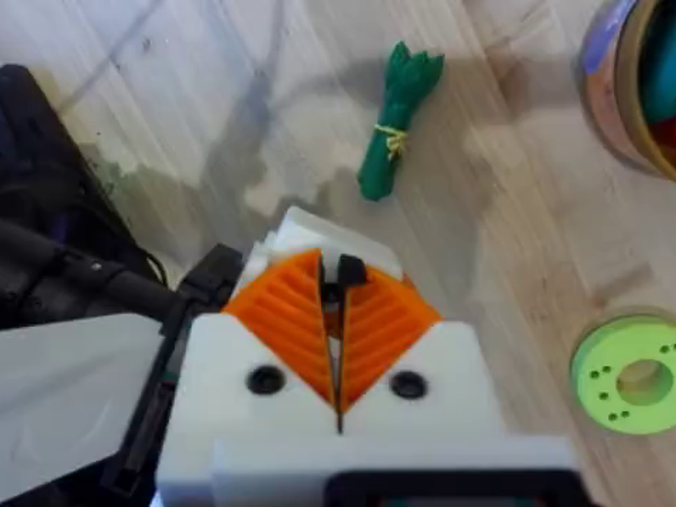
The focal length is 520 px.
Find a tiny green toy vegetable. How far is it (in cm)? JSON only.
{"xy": [395, 119], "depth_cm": 33.2}
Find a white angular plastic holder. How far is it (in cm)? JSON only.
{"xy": [321, 231], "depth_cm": 20.1}
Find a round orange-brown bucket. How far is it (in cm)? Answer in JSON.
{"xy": [635, 117], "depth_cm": 24.5}
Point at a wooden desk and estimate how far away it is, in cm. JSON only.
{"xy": [518, 254], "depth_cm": 36.9}
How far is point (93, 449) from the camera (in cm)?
19.2
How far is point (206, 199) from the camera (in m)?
0.385
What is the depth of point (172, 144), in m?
0.376
